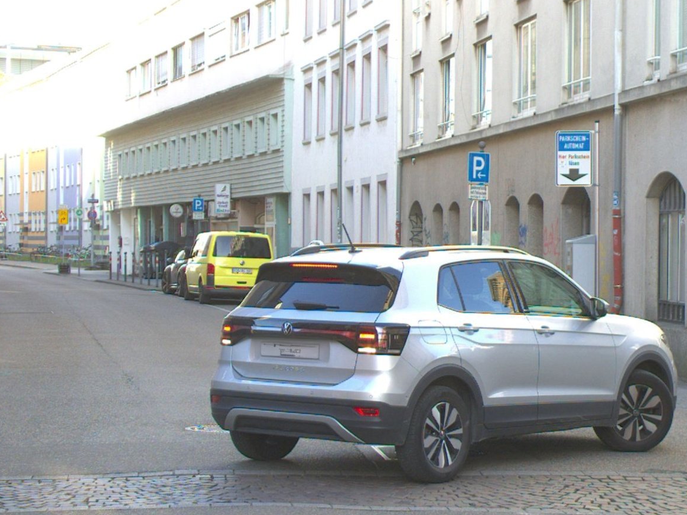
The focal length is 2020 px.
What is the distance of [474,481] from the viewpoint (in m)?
13.6

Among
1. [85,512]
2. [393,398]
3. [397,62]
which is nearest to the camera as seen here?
[85,512]

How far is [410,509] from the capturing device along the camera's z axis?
12.3m

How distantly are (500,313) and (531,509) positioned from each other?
1.84 meters

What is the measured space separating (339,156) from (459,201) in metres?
15.6

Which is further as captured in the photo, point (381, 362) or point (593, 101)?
point (593, 101)

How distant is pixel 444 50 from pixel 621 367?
2766 centimetres

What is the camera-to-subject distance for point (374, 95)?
50300mm

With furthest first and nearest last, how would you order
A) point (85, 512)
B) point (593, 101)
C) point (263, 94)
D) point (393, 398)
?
point (263, 94)
point (593, 101)
point (393, 398)
point (85, 512)

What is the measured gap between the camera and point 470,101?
40005 millimetres

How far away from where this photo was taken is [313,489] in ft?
43.5

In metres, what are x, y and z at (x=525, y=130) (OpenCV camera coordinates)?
(3.07, -2.13, 34.09)

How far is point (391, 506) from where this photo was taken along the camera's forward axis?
12.5 meters

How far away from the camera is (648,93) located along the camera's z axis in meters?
26.4

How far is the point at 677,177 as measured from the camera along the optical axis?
25.5m

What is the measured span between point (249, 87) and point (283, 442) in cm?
5195

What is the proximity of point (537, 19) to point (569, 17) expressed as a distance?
240cm

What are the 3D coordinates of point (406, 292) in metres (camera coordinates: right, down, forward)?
(0.42, 0.23, 13.48)

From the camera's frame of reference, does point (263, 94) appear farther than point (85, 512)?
Yes

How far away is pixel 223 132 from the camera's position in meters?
72.5

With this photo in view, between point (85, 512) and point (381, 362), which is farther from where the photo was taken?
point (381, 362)

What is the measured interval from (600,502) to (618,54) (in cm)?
1605

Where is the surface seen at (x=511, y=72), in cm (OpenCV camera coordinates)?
(293, -320, 3522)
